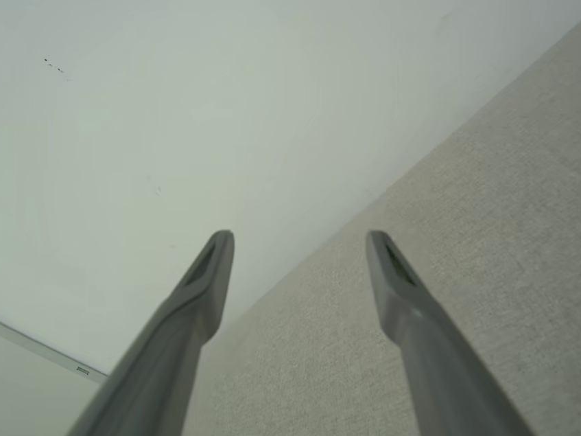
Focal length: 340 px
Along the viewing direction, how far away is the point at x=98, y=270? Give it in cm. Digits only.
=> 80.9
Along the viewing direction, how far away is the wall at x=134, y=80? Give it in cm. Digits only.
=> 57.2
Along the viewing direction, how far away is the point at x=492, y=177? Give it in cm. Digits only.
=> 28.4
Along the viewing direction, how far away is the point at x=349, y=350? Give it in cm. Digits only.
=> 29.2
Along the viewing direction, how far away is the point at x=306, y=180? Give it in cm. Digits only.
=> 62.6
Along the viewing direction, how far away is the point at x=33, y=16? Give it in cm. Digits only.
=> 53.7
